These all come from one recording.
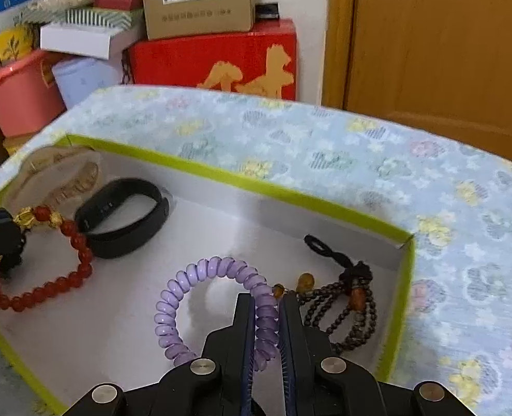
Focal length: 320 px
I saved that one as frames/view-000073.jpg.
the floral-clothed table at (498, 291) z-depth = 0.15 m
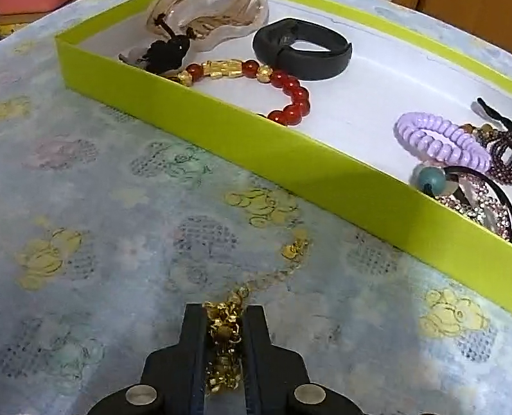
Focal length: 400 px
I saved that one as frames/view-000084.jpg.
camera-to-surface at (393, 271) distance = 0.15 m
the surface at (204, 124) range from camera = 0.17 m
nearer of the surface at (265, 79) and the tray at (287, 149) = the tray at (287, 149)
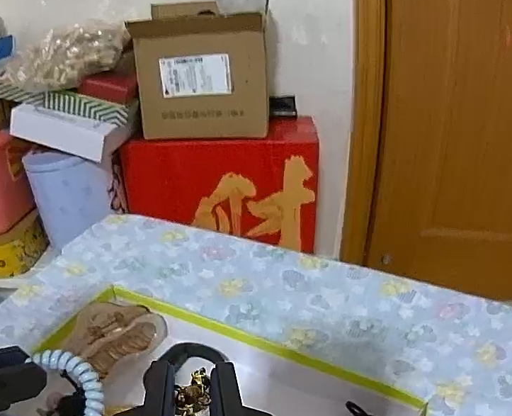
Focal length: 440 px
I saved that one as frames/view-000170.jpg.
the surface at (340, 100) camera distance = 0.95 m
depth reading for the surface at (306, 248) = 0.95 m
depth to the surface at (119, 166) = 0.86 m
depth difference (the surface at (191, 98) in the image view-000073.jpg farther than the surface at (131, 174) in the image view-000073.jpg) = 0.11 m
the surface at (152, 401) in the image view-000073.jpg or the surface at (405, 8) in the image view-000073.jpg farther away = the surface at (405, 8) in the image view-000073.jpg
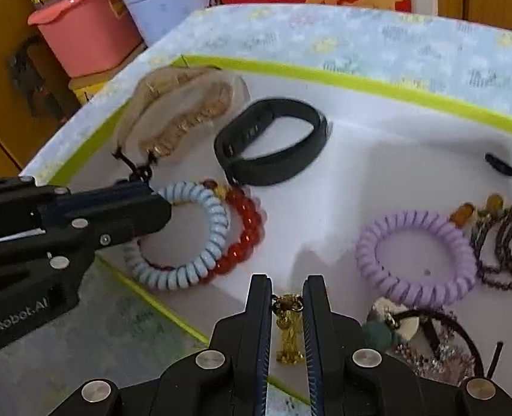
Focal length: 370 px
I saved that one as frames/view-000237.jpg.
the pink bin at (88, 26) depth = 0.68 m
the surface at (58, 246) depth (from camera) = 0.12 m
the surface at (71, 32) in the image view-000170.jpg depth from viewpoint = 0.69 m
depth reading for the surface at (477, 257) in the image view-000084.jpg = 0.13 m
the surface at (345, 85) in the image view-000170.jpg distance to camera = 0.93 m
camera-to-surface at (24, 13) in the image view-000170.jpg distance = 0.88 m
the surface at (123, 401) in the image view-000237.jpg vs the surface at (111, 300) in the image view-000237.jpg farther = the surface at (111, 300) in the image view-000237.jpg
